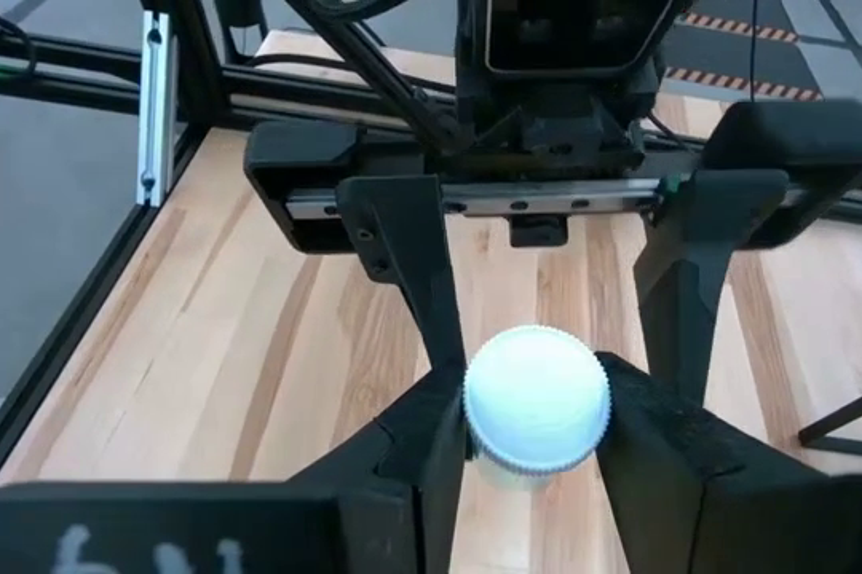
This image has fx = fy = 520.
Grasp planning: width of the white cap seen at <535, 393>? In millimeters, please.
Close to 26 mm.
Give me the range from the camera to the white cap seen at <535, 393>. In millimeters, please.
92 mm, roughly.
